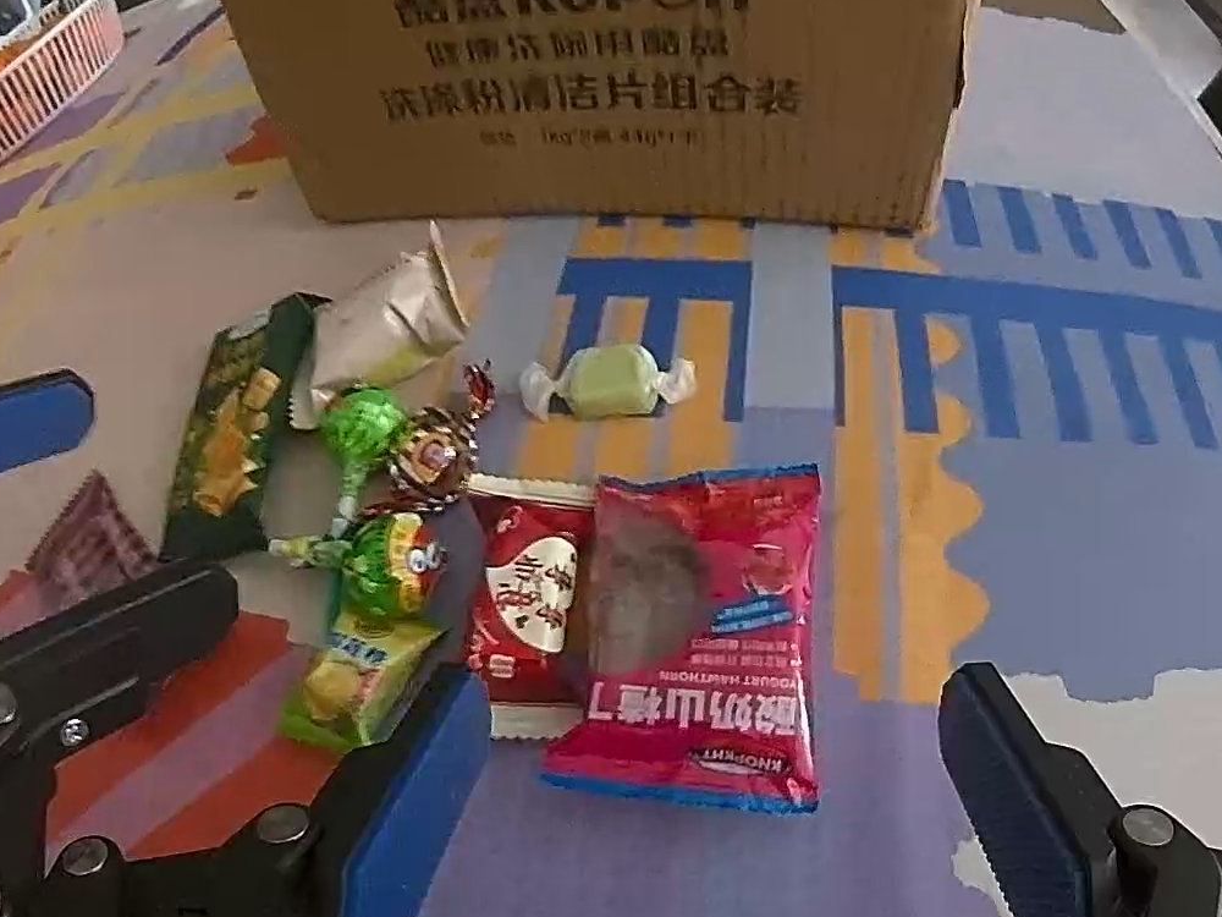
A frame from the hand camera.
From this photo, how wide is the pink yogurt hawthorn packet at pixel 700,571? No need to be exact.
Approx. 5 cm.
